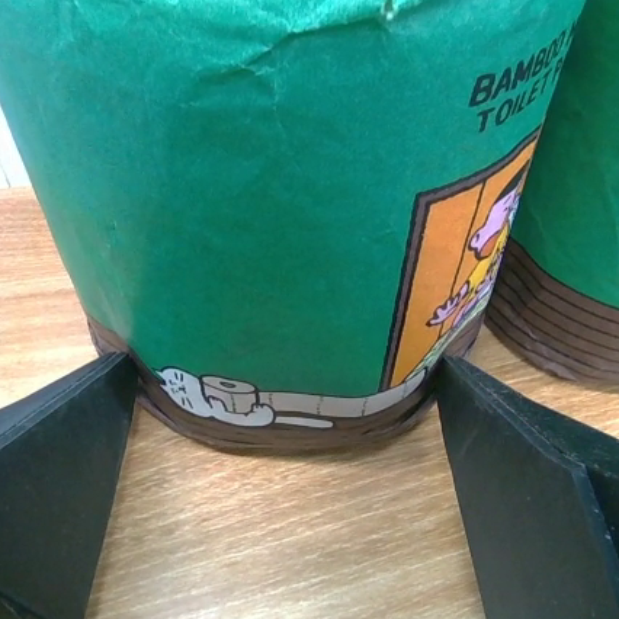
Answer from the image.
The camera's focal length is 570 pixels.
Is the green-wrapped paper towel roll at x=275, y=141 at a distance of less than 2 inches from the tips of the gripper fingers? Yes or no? no
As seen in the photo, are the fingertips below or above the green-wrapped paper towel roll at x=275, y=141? below
